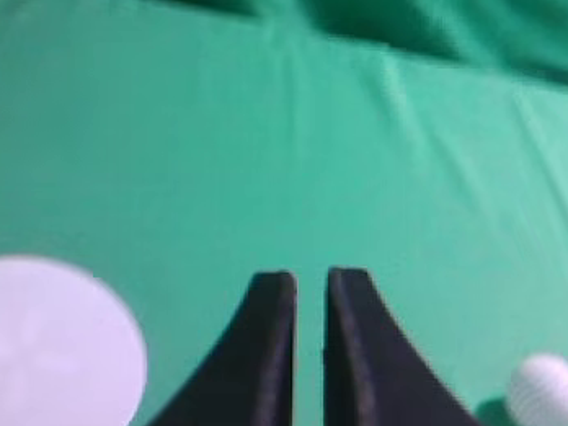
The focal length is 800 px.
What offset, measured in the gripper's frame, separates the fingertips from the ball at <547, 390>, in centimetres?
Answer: right: 12.3; down: 20.9; forward: 24.0
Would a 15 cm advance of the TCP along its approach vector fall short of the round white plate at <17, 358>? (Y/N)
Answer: Y
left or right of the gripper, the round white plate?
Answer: left
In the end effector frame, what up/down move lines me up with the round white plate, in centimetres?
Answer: down: 17.2
